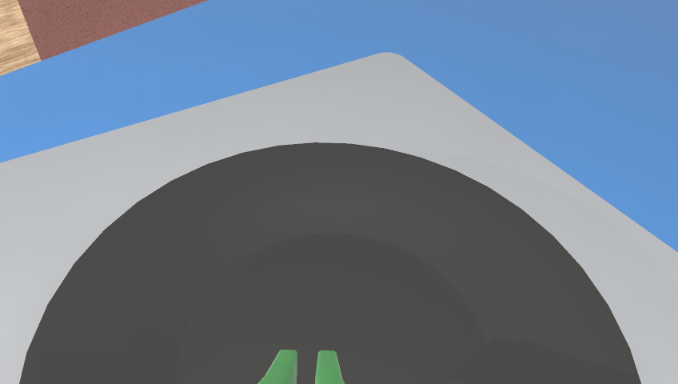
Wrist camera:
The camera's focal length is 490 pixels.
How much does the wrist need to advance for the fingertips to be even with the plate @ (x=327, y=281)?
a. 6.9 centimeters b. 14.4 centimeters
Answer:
a.
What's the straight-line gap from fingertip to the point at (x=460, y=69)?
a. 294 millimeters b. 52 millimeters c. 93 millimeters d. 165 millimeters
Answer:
a.
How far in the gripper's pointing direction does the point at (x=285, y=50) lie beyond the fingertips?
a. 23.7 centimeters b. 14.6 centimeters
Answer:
a.
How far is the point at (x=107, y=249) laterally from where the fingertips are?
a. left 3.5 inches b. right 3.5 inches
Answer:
a.
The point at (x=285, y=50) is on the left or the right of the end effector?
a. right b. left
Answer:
b.
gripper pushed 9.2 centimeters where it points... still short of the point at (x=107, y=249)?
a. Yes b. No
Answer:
b.
